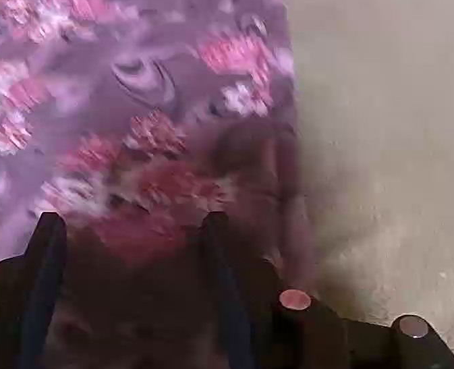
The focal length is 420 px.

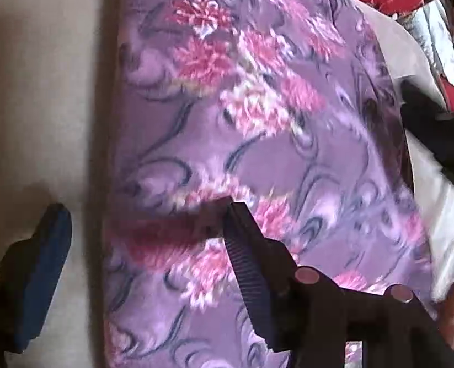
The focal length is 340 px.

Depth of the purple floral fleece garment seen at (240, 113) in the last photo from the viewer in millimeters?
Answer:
128
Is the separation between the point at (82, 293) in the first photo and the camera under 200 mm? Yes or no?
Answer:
yes
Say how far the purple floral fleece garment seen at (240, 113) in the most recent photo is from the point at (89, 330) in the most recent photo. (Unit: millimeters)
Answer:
105
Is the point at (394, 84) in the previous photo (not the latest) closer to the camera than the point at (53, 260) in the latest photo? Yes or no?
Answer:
no
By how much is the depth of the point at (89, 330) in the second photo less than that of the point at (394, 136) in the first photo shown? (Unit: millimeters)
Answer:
29
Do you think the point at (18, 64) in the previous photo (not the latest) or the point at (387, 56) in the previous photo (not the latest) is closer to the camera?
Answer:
point at (387, 56) in the previous photo (not the latest)
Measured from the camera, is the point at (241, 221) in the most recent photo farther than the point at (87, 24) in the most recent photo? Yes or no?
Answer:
no
